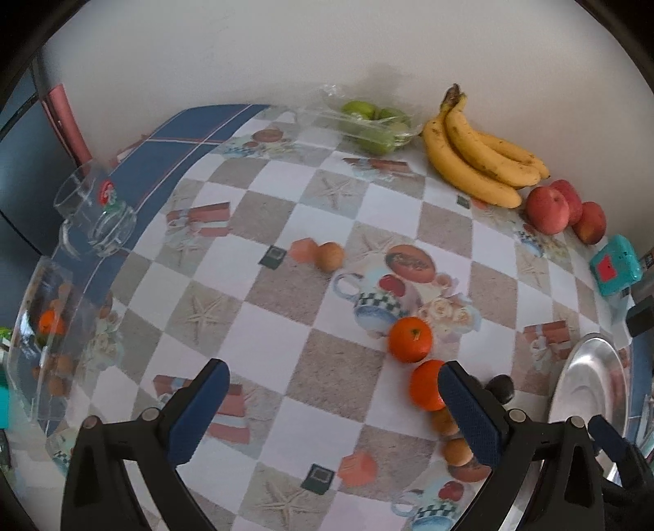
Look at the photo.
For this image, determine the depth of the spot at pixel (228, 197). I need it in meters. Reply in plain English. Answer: The spot at pixel (228, 197) is at a depth of 0.272 m.
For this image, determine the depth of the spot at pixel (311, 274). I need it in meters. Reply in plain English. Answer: The spot at pixel (311, 274) is at a depth of 0.234 m.
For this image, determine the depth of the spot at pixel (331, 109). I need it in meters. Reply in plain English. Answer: The spot at pixel (331, 109) is at a depth of 0.347 m.
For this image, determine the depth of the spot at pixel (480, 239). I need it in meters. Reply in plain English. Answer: The spot at pixel (480, 239) is at a depth of 0.256 m.
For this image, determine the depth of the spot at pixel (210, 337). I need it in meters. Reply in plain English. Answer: The spot at pixel (210, 337) is at a depth of 0.204 m.
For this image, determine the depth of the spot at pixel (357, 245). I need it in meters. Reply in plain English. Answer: The spot at pixel (357, 245) is at a depth of 0.249 m.
